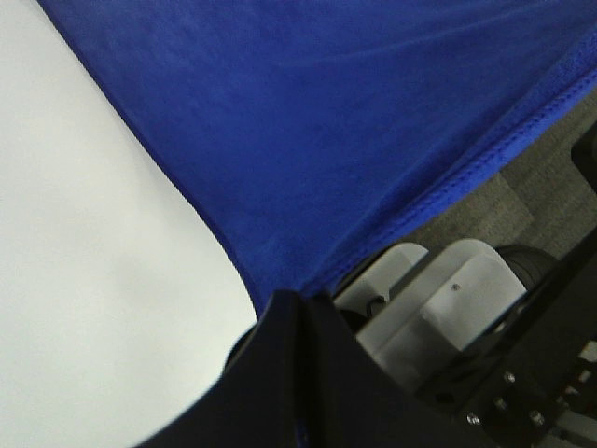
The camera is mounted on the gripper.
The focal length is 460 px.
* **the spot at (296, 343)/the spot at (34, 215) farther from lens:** the spot at (34, 215)
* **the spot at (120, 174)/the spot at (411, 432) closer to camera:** the spot at (411, 432)
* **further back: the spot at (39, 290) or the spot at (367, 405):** the spot at (39, 290)
